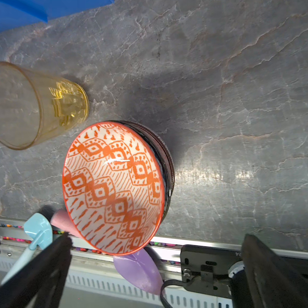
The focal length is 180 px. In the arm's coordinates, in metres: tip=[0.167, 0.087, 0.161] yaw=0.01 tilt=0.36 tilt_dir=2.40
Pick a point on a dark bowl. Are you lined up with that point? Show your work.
Dark bowl: at (165, 160)
Where the gripper would land: (185, 157)
Gap right in the picture ≈ -0.012 m
Gap up in the picture ≈ 0.018 m
Picture right, in the arm's axes = (cos(yaw), sin(yaw)) = (cos(0.01), sin(0.01)) = (1.000, 0.010)
Picture up, in the arm's axes = (-sin(yaw), cos(yaw)) = (-0.010, 1.000)
Move = gap right × picture right + gap up × picture up = -0.012 × (1.000, 0.010) + 0.018 × (-0.010, 1.000) = (-0.012, 0.018) m
New position = tip + move = (0.167, 0.087) + (-0.012, 0.018) = (0.155, 0.105) m
Length of the move = √((-0.012)² + 0.018²) = 0.022 m
Lined up (within 0.02 m)? 0.022 ≥ 0.02, so no
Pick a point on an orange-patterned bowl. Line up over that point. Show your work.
Orange-patterned bowl: at (114, 188)
Where the gripper would land: (185, 157)
Gap right in the picture ≈ -0.079 m
Gap up in the picture ≈ -0.027 m
Picture right, in the arm's axes = (cos(yaw), sin(yaw)) = (cos(0.01), sin(0.01)) = (1.000, 0.010)
Picture up, in the arm's axes = (-sin(yaw), cos(yaw)) = (-0.010, 1.000)
Move = gap right × picture right + gap up × picture up = -0.079 × (1.000, 0.010) + (-0.027) × (-0.010, 1.000) = (-0.079, -0.028) m
New position = tip + move = (0.167, 0.087) + (-0.079, -0.028) = (0.088, 0.059) m
Length of the move = √((-0.079)² + (-0.028)²) = 0.084 m
Already lined up (within 0.02 m)? 0.084 ≥ 0.02, so no
